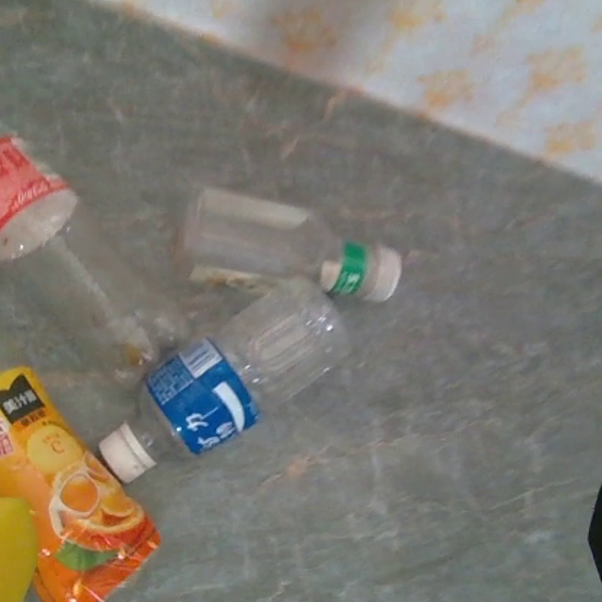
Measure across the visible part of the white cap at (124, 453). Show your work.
Actual size ≈ 3.0 cm
Edge pixels: (110, 434), (140, 475)
Apparent size = √((140 - 110)² + (475 - 434)²) = 51 px
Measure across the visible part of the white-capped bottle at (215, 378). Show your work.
Actual size ≈ 6.0 cm
Edge pixels: (192, 343), (248, 427)
Apparent size = √((248 - 192)² + (427 - 343)²) = 101 px
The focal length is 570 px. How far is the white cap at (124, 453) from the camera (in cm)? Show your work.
Depth = focal length × actual size / apparent size = 570 × 3.0 / 51 = 33.5 cm
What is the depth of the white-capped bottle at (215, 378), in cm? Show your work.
Depth = focal length × actual size / apparent size = 570 × 6.0 / 101 = 33.9 cm
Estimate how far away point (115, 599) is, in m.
0.326
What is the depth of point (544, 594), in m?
0.425
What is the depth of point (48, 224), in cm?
33.5
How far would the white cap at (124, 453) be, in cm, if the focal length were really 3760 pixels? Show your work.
Depth = focal length × actual size / apparent size = 3760 × 3.0 / 51 = 221.2 cm
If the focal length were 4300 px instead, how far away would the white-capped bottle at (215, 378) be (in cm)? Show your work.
Depth = focal length × actual size / apparent size = 4300 × 6.0 / 101 = 255.4 cm
